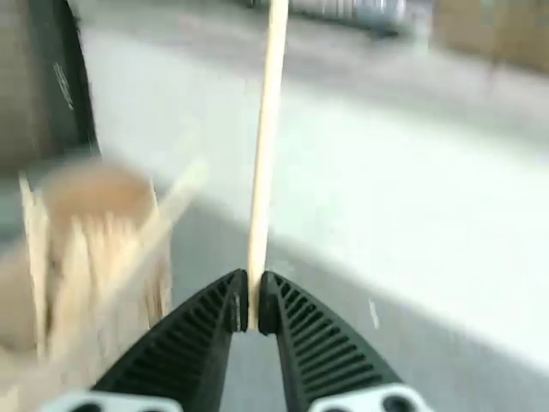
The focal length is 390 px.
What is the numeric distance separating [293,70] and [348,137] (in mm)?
102

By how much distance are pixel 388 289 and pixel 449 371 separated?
119mm

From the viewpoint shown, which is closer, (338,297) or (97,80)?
(338,297)

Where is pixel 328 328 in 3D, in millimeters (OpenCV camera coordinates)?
(11, 31, 100)

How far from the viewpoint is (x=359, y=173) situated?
46.0 centimetres

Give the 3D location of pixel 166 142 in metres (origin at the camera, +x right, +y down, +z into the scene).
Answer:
(-0.194, -0.105, 0.642)

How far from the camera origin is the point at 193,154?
0.616 metres

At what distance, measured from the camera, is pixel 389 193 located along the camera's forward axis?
1.469ft

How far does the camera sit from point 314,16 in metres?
0.407

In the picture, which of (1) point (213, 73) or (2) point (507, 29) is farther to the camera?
(1) point (213, 73)

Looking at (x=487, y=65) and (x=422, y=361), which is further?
(x=422, y=361)

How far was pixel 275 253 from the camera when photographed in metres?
0.530

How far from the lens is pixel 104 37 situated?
0.631 meters

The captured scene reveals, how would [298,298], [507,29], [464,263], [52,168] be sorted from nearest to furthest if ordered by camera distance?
[298,298]
[507,29]
[464,263]
[52,168]

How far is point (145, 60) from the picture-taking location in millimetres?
599

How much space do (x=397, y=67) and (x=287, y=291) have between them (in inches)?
12.45

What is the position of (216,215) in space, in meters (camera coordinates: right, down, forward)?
(-0.103, 0.014, 0.590)

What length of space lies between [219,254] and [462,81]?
0.345 meters

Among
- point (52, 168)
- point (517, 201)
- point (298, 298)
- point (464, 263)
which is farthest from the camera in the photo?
point (52, 168)

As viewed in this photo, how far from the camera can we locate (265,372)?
1.226ft

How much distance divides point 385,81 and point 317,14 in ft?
0.331

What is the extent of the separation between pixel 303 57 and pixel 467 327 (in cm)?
36.2

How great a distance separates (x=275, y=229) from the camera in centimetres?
57.0
